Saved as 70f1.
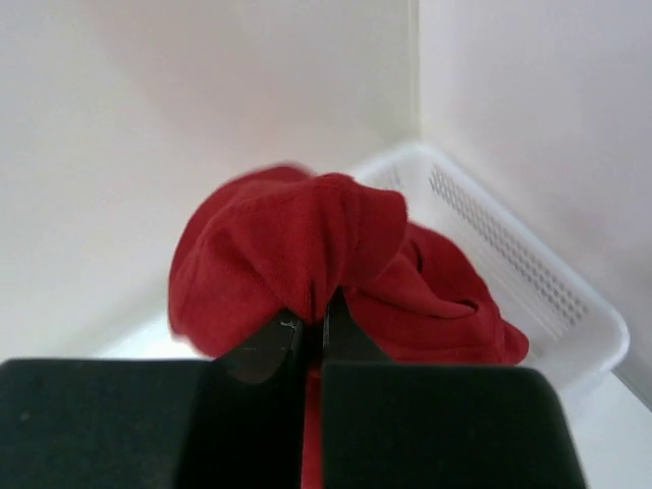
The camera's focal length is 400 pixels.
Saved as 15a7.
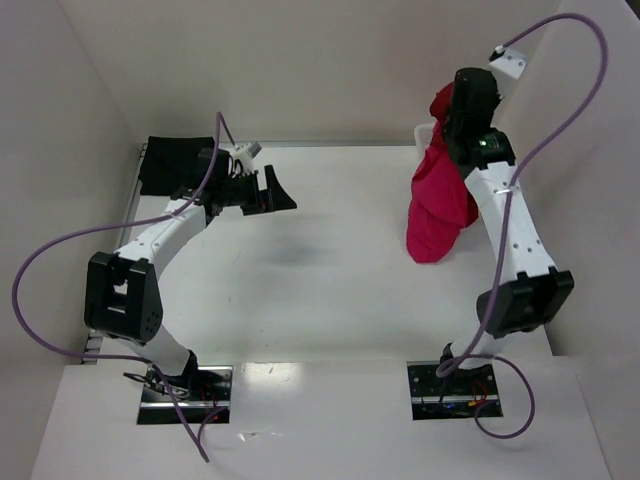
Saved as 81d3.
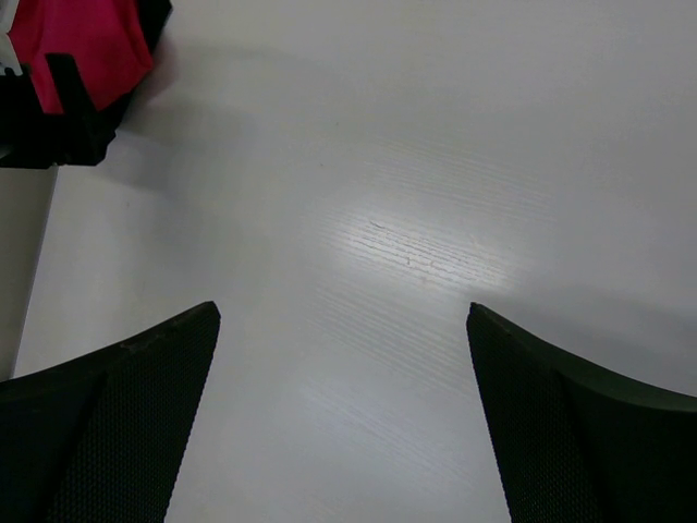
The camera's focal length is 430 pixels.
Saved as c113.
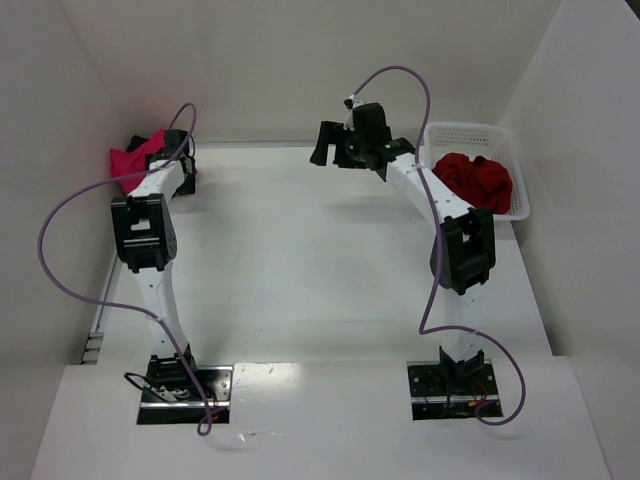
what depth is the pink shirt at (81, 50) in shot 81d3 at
~45.0 cm
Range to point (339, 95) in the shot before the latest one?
~37.6 cm
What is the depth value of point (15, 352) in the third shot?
~63.8 cm
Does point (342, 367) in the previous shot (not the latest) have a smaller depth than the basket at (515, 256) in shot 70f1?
yep
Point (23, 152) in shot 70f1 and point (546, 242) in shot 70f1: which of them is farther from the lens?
point (546, 242) in shot 70f1
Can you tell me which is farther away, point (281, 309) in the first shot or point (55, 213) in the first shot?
point (55, 213) in the first shot
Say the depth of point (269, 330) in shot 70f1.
~9.9 cm
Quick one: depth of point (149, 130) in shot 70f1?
~38.6 cm
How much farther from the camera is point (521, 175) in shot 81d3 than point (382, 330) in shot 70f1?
15.9 cm
